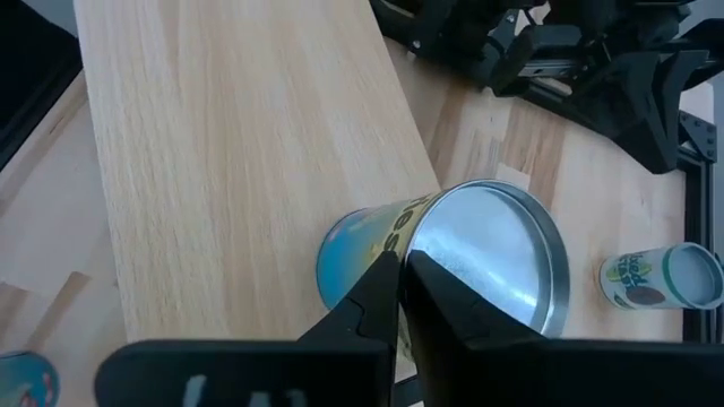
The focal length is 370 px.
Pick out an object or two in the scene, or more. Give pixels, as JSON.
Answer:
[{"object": "can", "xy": [459, 271]}]

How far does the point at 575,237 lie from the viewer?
438mm

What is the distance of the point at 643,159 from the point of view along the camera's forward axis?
247 millimetres

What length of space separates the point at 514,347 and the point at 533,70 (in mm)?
243

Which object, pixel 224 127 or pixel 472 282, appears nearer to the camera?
pixel 472 282

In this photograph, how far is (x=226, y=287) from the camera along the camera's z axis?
20.1cm

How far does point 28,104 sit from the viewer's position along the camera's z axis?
34.6 cm

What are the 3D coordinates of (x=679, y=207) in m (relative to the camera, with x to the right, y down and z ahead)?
(0.416, 0.004, 0.487)

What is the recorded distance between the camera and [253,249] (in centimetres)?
21.0

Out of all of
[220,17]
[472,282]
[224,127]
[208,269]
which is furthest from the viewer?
[220,17]

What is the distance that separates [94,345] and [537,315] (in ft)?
1.141

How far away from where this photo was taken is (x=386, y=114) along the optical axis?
0.254m

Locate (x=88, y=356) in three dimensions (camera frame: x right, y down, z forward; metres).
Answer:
(-0.235, 0.126, 0.300)

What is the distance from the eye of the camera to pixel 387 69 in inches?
10.40

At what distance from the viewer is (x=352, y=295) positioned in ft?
0.241

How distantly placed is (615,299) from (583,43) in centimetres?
30.9

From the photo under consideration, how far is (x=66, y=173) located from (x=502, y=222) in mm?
391

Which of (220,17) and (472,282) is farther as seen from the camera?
(220,17)
